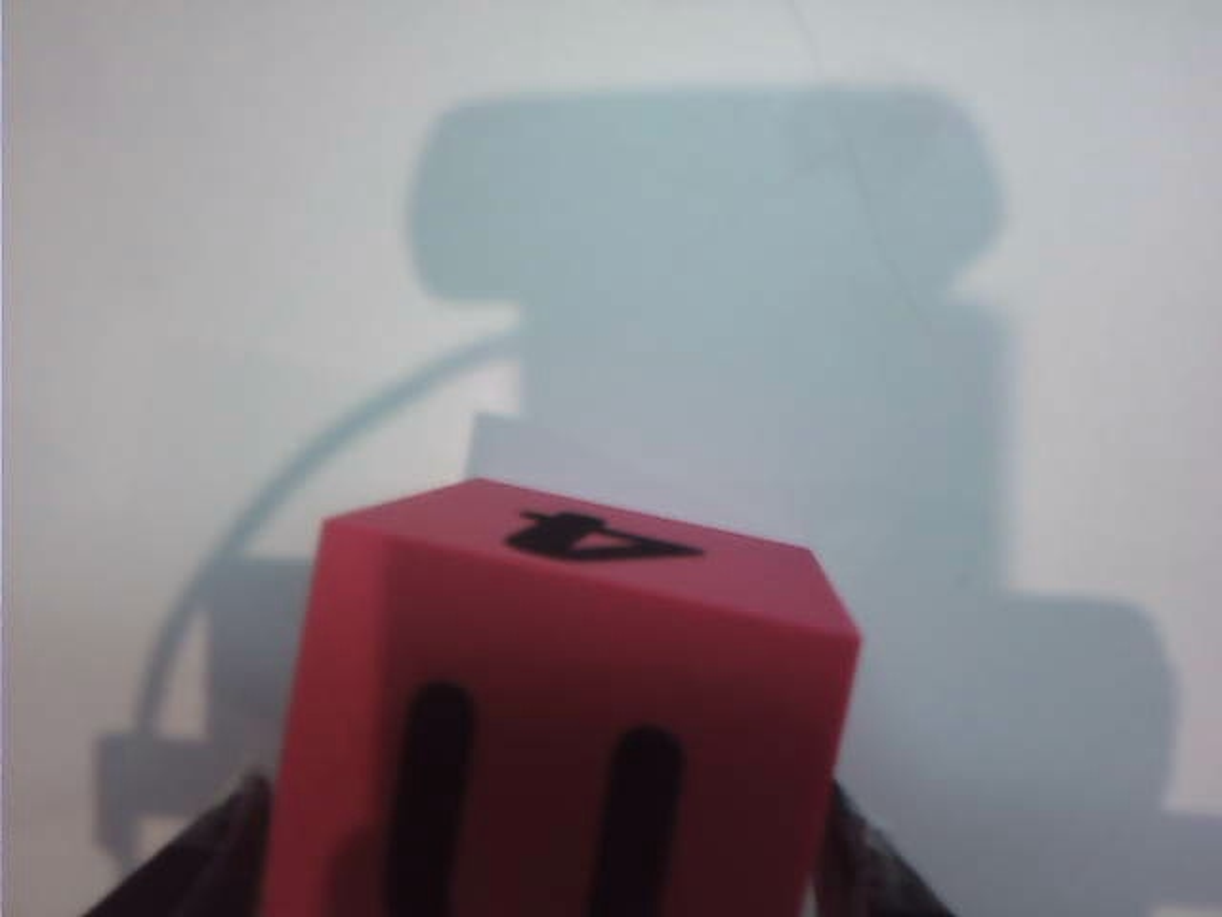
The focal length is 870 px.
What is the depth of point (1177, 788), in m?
0.121
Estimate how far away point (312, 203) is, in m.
0.134
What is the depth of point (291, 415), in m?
0.136
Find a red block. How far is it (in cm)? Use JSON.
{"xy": [569, 705], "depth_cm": 8.1}
